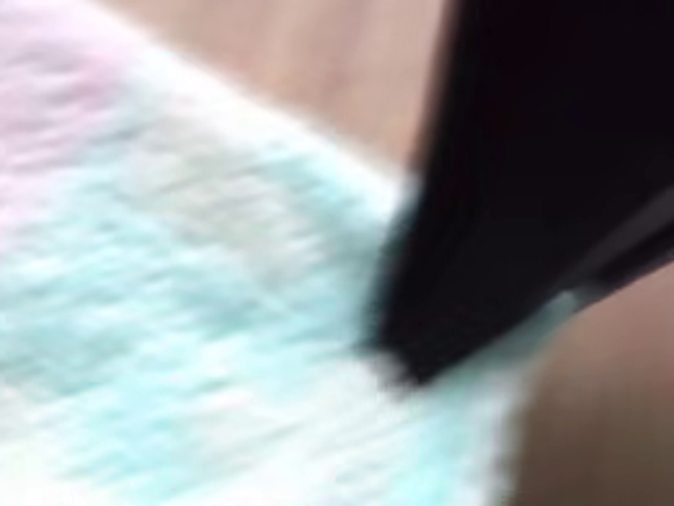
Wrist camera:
1. Tell me the distance from the viewpoint to the spot at pixel (308,1). Answer in mm.
217
2. Would you say the spot at pixel (166,233) sits under 78 millimetres away from the camera?
No
3. What's the distance to the spot at pixel (282,391) from the camera position, in mm?
178
4. Which is nearest the camera out of the spot at pixel (197,37) and the spot at pixel (122,406)?
spot at pixel (122,406)
